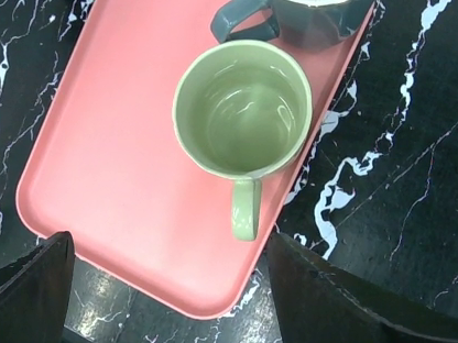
Do I correct left or right to get aligned with the green mug at [242, 111]?
The green mug at [242, 111]? right.

If the end effector travels 100 mm straight along where it's pointed, does it stop short of the green mug at [242, 111]? Reply YES or NO.
YES

